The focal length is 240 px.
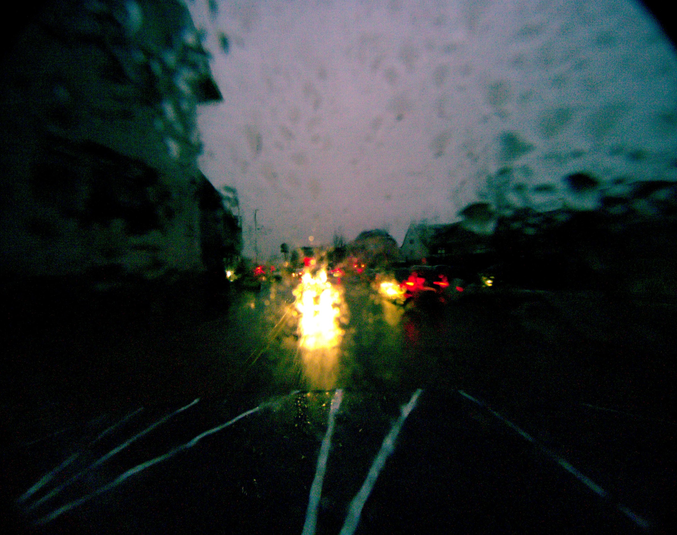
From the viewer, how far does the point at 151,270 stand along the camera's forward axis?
5043mm

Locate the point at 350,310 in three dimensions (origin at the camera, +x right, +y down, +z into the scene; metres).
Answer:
(0.41, 1.61, 9.38)

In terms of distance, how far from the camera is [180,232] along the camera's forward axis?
5795 millimetres

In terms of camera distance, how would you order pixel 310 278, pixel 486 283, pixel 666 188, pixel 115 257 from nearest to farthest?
1. pixel 115 257
2. pixel 486 283
3. pixel 310 278
4. pixel 666 188

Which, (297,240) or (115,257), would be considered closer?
(115,257)

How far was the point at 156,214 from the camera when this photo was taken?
5.17 meters

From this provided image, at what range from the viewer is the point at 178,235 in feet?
18.9

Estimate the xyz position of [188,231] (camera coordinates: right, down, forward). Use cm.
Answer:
(-385, -97, 605)

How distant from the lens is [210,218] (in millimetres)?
16959

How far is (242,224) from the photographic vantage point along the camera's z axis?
139 ft

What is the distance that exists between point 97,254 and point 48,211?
2.87 ft

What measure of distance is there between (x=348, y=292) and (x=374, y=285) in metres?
7.03

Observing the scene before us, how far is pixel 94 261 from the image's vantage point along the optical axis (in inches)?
158

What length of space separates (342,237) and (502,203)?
28.6 metres

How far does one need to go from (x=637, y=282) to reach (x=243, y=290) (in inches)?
819

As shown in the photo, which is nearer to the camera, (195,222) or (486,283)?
(195,222)

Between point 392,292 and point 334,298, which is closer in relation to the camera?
point 392,292

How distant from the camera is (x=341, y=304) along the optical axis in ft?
36.1

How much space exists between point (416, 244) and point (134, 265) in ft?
213

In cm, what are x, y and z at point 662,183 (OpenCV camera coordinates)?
(4062, -1083, 2989)

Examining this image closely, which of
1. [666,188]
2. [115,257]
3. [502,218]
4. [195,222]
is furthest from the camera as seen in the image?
[666,188]

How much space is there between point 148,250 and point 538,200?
40.8 feet

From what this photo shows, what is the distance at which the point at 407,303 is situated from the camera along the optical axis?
28.2 feet
